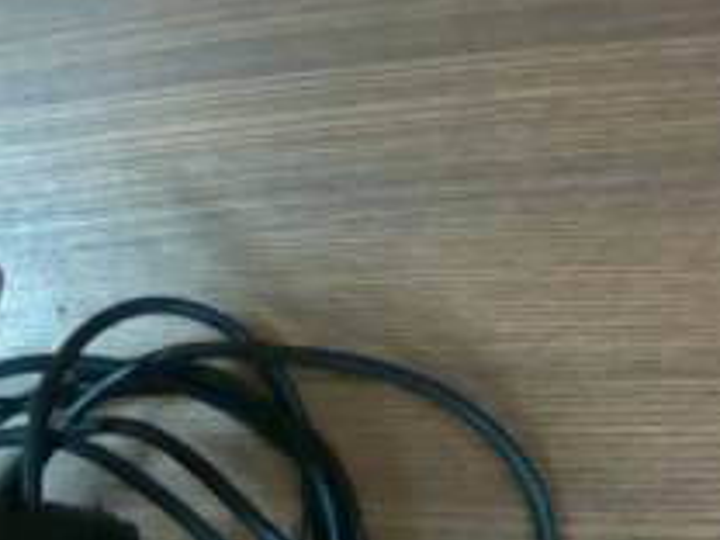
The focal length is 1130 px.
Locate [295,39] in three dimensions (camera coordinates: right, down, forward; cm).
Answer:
(-2.1, -7.4, 37.0)

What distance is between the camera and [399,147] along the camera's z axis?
355mm

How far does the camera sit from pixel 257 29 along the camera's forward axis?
0.374 meters

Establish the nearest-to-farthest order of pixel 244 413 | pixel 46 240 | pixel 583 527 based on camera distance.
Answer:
pixel 583 527
pixel 244 413
pixel 46 240

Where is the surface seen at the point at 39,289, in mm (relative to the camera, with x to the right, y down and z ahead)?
(-110, 7, 381)

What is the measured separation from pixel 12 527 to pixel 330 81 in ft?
0.576

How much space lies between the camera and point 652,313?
1.071 ft

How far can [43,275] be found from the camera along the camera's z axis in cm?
38.2

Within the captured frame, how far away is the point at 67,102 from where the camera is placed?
1.279ft

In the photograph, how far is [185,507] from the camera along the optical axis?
13.16 inches

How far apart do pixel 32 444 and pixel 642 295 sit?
0.613 feet

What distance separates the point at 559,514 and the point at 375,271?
92 mm

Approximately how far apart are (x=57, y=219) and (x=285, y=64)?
9.4cm

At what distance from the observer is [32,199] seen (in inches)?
15.24

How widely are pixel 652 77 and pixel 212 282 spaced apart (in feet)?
0.488

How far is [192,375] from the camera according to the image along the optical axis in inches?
13.71

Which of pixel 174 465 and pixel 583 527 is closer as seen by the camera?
pixel 583 527

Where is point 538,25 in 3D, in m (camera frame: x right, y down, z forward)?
(0.054, -0.073, 0.350)

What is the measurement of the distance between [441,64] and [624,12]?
5.6 cm

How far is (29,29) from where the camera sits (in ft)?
1.307

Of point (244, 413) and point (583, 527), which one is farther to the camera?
point (244, 413)

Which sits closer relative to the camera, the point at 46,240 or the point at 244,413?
the point at 244,413

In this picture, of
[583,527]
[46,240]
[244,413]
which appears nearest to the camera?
[583,527]
